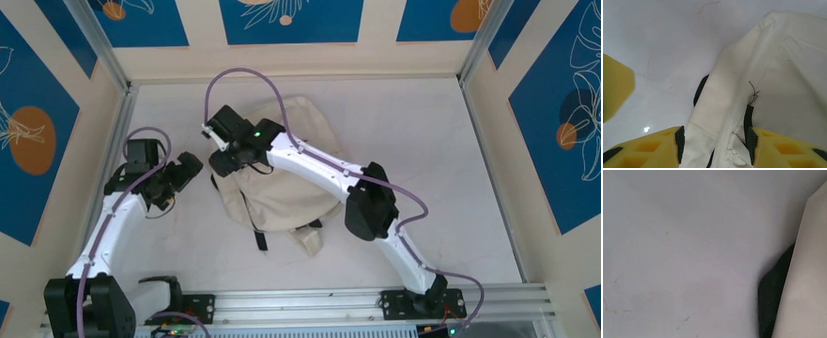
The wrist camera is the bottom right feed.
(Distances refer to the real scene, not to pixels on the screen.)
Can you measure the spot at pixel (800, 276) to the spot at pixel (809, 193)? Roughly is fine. 7 centimetres.
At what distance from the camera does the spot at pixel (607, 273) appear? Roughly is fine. 18 centimetres.
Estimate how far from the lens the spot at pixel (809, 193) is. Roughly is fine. 24 centimetres.
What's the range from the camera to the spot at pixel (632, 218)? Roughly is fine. 19 centimetres.
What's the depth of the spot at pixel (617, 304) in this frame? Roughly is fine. 18 centimetres.
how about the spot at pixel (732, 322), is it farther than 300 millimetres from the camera No.
